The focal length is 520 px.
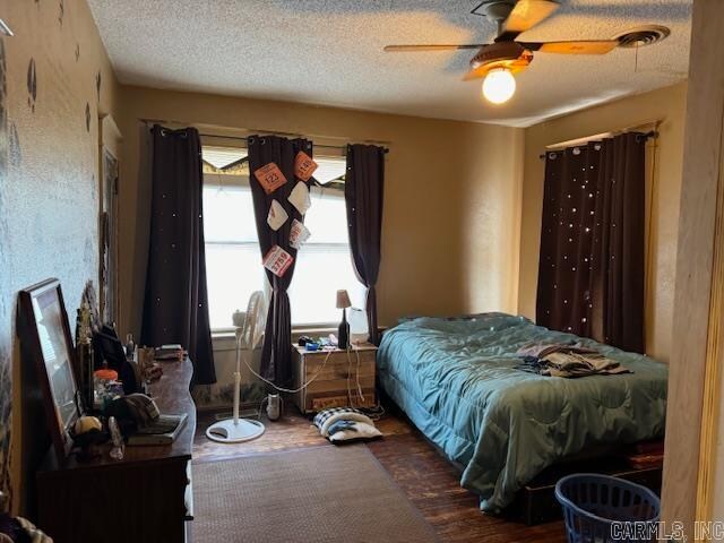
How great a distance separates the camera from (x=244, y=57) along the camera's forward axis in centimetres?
316

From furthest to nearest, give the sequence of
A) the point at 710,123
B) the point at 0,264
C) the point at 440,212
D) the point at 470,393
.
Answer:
the point at 440,212 → the point at 470,393 → the point at 0,264 → the point at 710,123

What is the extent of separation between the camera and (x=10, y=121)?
4.24 feet

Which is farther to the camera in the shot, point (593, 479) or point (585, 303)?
point (585, 303)

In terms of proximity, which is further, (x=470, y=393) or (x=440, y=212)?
(x=440, y=212)

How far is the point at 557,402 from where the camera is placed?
2.67 metres

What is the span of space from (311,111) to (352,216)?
93 cm

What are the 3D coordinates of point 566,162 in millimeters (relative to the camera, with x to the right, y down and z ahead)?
(1666, -891, 4266)

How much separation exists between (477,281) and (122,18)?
3524 millimetres

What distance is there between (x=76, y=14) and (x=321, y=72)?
159cm

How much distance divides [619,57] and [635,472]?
233 centimetres

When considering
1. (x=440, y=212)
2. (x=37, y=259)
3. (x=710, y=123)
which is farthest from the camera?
(x=440, y=212)

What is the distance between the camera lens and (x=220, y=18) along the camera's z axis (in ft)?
8.56

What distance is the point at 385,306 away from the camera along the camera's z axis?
15.3ft

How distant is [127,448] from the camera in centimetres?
161

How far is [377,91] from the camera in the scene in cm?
386

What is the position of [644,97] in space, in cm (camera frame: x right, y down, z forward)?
(203, -125, 376)

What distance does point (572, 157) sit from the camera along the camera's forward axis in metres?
4.23

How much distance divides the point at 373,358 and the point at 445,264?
3.96ft

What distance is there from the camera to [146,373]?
2.56 m

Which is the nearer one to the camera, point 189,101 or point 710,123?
point 710,123

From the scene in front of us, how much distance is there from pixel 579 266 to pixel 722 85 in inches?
139

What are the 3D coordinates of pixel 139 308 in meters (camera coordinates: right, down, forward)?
(-1.69, 0.28, 3.98)
